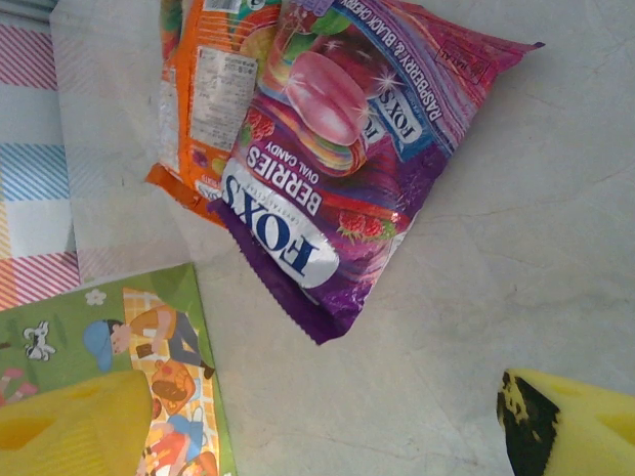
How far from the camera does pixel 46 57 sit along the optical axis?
2.093 ft

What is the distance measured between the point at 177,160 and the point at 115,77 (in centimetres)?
21.4

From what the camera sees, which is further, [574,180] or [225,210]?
[225,210]

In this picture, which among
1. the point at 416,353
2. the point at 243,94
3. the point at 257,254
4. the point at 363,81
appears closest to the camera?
the point at 363,81

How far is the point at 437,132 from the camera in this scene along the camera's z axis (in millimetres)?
158

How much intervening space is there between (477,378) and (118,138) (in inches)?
17.20

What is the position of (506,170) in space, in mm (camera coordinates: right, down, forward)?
(78, -28, 165)

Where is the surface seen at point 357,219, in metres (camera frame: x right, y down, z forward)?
(0.019, -0.009, 0.188)

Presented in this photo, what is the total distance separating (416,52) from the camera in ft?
0.524

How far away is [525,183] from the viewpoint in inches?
6.31

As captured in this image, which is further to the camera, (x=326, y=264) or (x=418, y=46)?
(x=326, y=264)

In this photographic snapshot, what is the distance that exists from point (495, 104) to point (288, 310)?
0.136 m

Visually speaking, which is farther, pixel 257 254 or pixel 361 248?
pixel 257 254

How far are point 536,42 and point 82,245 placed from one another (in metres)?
0.628

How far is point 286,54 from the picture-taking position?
0.199m

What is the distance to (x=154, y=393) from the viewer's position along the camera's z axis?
299mm

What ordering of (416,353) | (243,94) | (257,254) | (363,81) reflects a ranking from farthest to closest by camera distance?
(243,94) → (257,254) → (416,353) → (363,81)

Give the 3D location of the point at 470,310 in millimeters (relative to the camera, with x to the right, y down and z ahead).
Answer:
(70, 33, 182)

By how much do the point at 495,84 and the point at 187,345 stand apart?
0.290 m

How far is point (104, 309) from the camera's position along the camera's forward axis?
0.298 metres

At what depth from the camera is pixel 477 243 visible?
17.7 centimetres

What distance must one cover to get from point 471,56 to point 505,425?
12.4 centimetres

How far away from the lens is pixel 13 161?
61.2 cm
